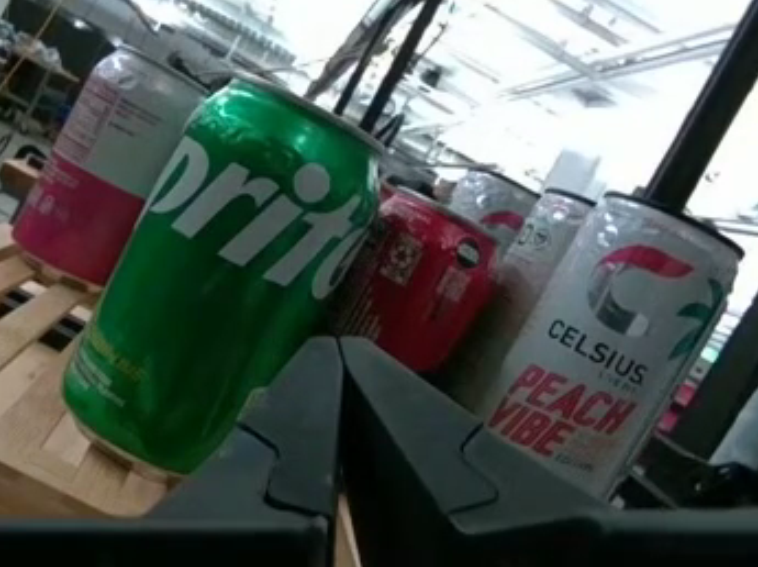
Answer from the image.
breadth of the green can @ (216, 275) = 6.4cm
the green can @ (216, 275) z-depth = 20.5cm
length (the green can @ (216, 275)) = 11.8cm
